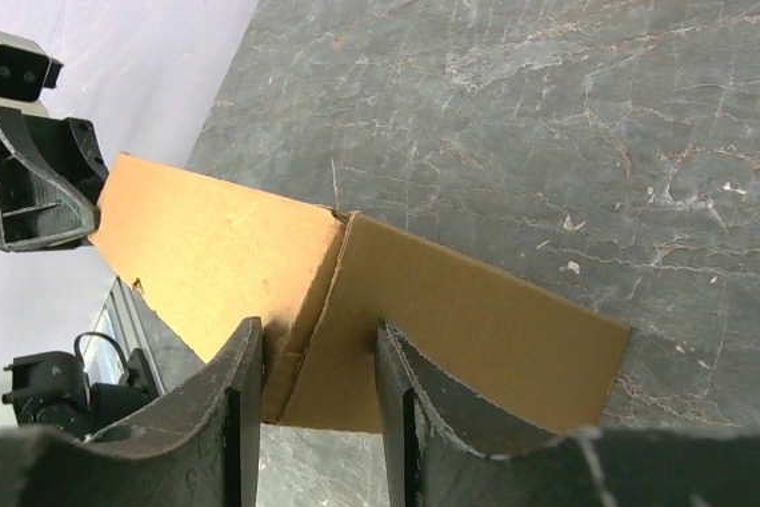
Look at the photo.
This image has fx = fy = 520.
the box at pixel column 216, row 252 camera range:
186 millimeters
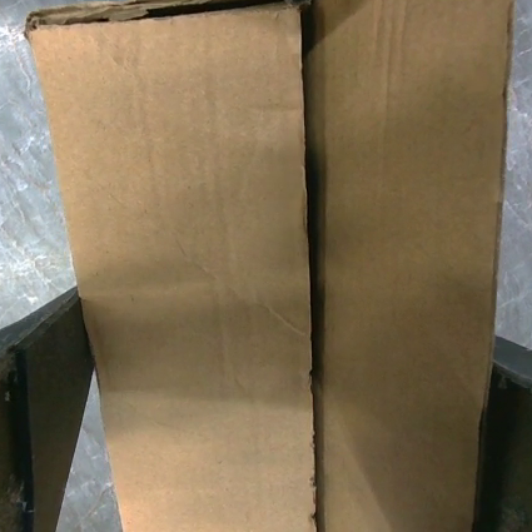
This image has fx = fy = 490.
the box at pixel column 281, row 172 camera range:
108 millimeters
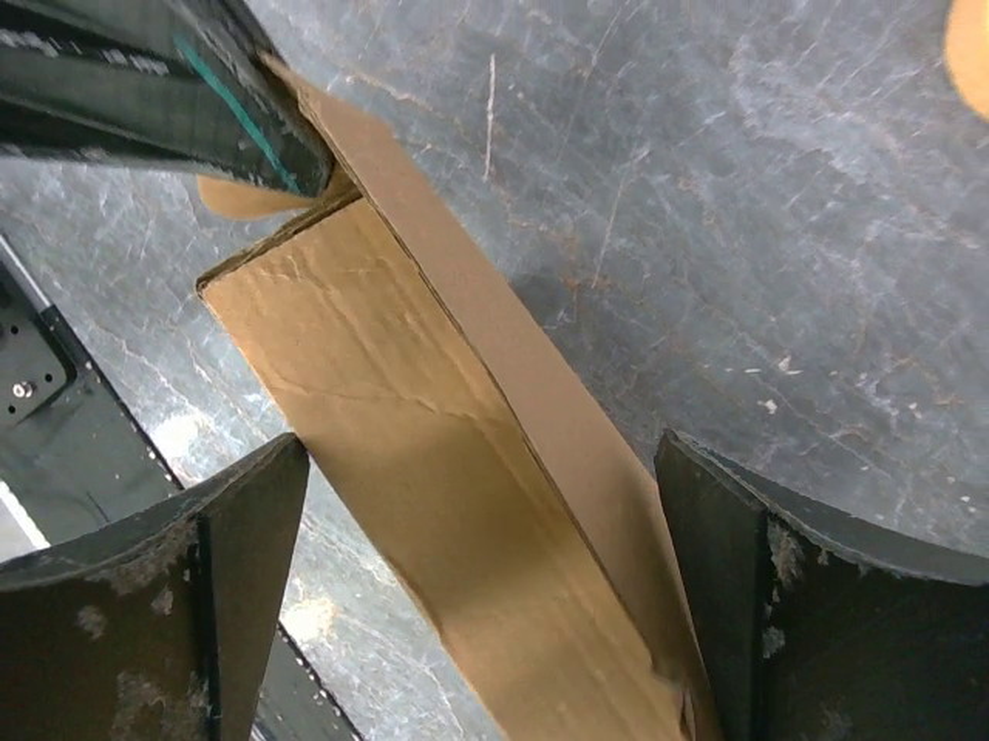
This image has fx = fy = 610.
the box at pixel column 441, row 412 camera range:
142 millimeters
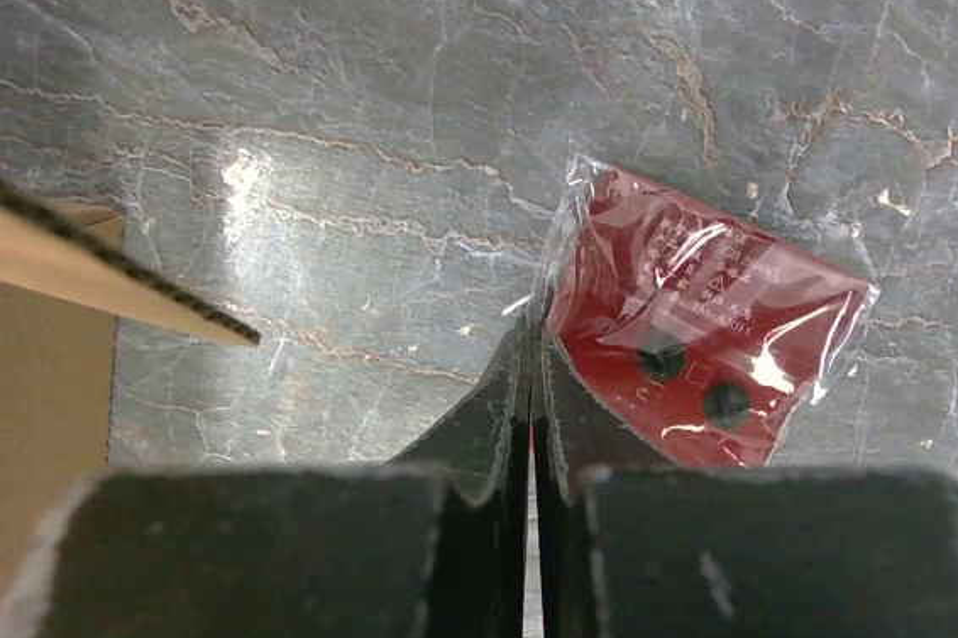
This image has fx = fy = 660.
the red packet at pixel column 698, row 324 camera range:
149 millimeters
